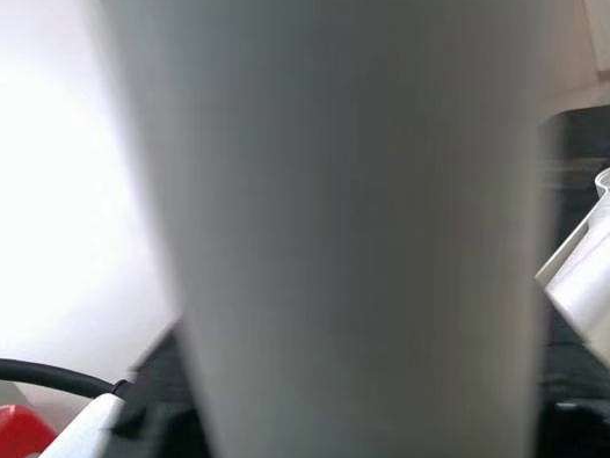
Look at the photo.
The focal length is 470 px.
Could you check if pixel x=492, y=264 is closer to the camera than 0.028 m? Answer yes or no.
no

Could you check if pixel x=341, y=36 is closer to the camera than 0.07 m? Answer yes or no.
yes

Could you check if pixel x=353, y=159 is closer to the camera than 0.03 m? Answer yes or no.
no

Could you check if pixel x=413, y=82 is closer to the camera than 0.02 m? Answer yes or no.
no

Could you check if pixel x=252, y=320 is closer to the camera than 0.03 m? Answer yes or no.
no

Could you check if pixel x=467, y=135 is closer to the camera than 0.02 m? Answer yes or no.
no

